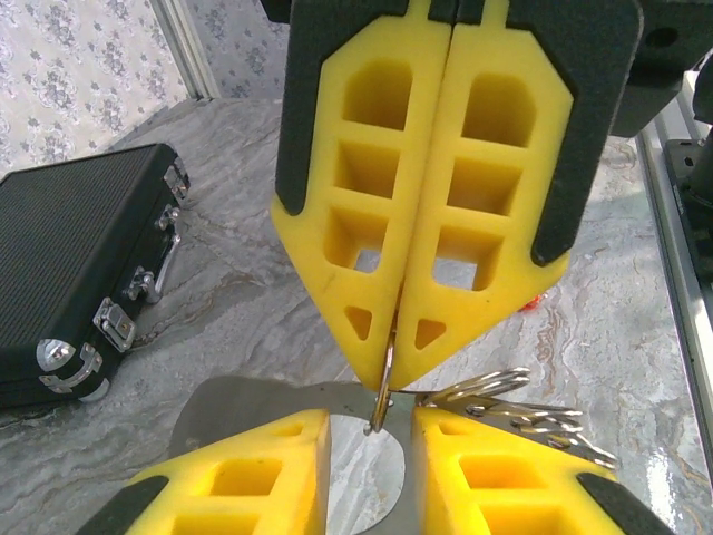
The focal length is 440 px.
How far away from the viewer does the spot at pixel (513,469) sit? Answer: Estimated at 70 mm.
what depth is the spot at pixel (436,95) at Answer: Estimated at 68 mm.
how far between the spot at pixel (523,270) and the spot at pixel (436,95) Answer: It comes to 31 mm.
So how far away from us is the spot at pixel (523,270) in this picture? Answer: Roughly 71 mm.
